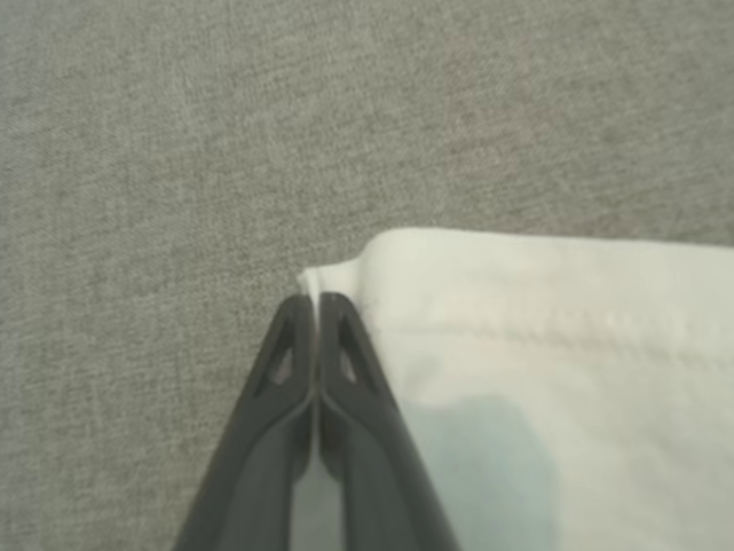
[request] What is the distance between the camera and the surface at (646, 166)?
[reply] 10.4 cm.
[request] Checking: how far is the surface at (450, 462) from my camera right now?
[reply] 8.6 cm.
[request] I want to know how far the surface at (349, 269) is from the camera.
[reply] 10.2 cm.
[request] How far does the camera sit from the surface at (542, 327)?
[reply] 9.3 cm.
[request] distance from camera to the surface at (409, 196)?
[reply] 10.6 cm.
[request] How far is the surface at (392, 325) beyond the surface at (413, 534) as seen from the camera?
[reply] 3.4 cm.
